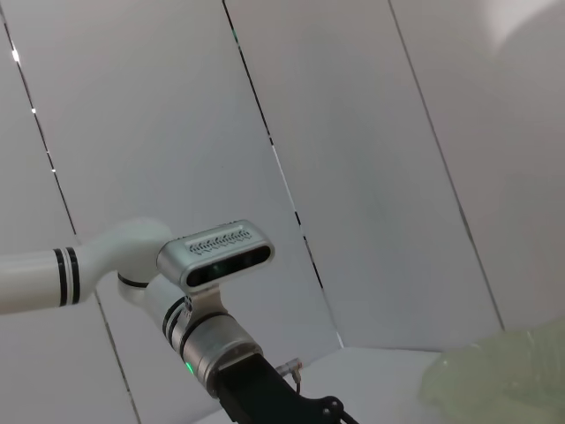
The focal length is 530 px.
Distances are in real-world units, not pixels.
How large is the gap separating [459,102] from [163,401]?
67.5 centimetres

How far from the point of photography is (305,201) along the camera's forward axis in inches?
40.98

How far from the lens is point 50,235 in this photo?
0.89 meters

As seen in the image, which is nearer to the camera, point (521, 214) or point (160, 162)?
point (521, 214)

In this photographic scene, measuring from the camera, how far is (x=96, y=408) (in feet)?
2.87

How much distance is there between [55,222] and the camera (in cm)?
89.2

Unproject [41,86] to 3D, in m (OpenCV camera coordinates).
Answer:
(-0.420, -0.217, 0.921)

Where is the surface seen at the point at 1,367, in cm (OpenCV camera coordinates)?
(-44.1, 23.6, 82.9)

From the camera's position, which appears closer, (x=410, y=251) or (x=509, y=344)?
(x=509, y=344)

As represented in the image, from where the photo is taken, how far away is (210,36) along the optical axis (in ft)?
3.49

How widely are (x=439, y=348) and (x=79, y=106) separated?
726mm

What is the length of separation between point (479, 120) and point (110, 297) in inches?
25.39

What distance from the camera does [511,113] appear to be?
633 mm

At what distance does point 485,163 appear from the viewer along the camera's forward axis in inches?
26.87

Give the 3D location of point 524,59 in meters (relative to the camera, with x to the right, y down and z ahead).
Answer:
(0.264, -0.171, 0.602)

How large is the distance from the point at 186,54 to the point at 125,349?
558mm

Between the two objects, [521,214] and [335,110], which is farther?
[335,110]

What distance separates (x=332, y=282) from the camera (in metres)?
1.04

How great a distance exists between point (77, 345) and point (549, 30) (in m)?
0.80

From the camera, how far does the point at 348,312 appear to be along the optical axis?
102.2 centimetres

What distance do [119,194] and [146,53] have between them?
0.28 m
